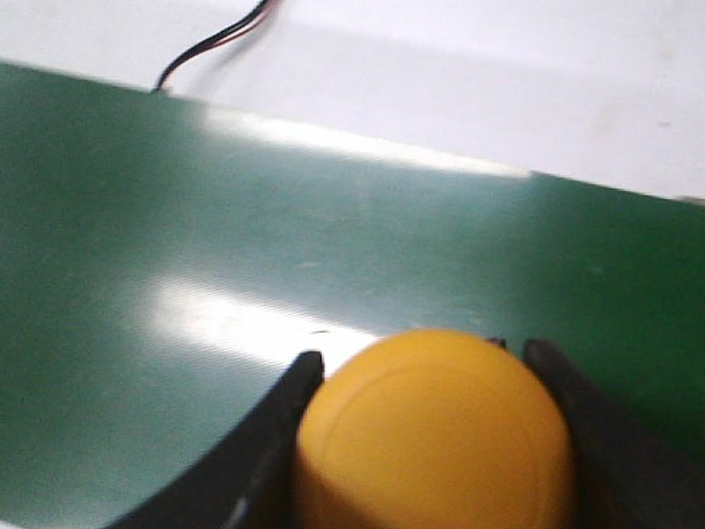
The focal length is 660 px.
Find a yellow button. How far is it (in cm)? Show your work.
Position in the image: (433, 450)
Opposite edges: (298, 442), (568, 442)
Size in the image = 568 − 298 = 270 px
Real size ≈ 3.6 cm
Depth = focal length × real size ÷ size in the image = 660 × 3.6 ÷ 270 = 8.8 cm
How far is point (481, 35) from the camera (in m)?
0.31
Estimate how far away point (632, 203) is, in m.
0.21
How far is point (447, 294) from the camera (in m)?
0.21
